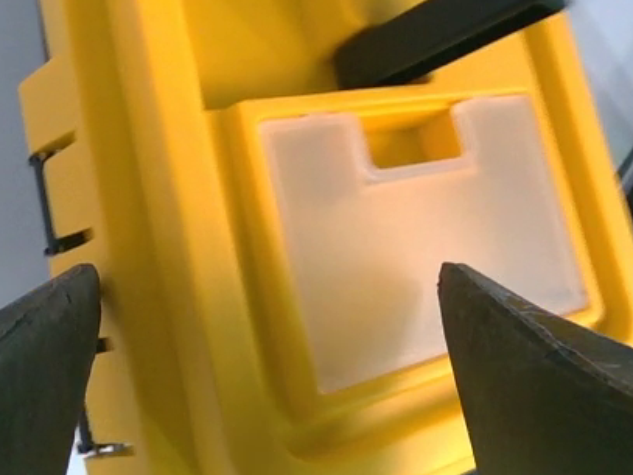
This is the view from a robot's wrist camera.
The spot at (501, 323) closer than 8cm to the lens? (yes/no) no
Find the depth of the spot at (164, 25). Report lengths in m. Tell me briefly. The estimated depth of the spot at (164, 25) from the camera is 0.14m.
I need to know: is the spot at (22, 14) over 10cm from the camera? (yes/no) yes
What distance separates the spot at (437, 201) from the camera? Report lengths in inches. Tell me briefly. The spot at (437, 201) is at a depth of 7in.
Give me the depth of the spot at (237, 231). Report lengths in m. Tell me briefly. The spot at (237, 231) appears at a camera distance of 0.15m.
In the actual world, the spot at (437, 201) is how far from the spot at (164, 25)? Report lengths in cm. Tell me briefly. The spot at (437, 201) and the spot at (164, 25) sit about 9cm from each other.
